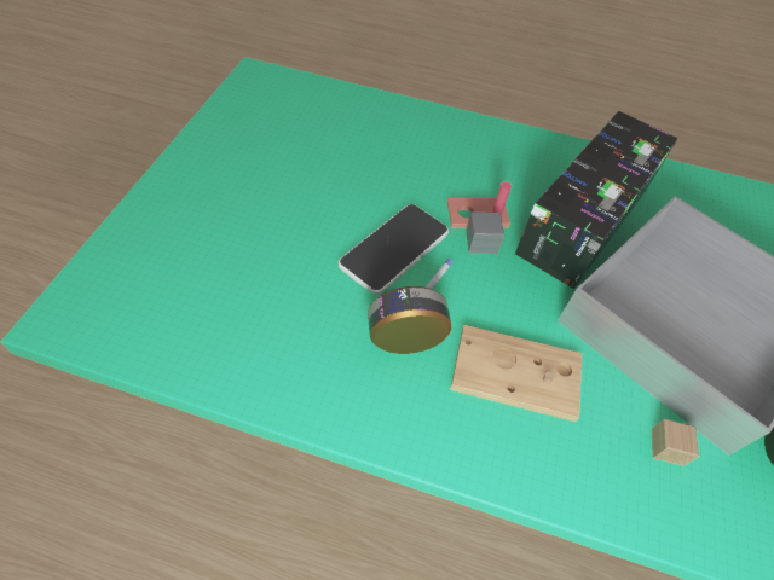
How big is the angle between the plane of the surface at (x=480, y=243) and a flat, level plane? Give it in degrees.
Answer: 90
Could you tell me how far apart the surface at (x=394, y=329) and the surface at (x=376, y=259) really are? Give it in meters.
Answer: 0.14
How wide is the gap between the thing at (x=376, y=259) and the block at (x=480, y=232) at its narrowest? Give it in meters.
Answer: 0.02
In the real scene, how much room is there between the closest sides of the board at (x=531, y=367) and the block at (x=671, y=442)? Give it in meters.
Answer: 0.08
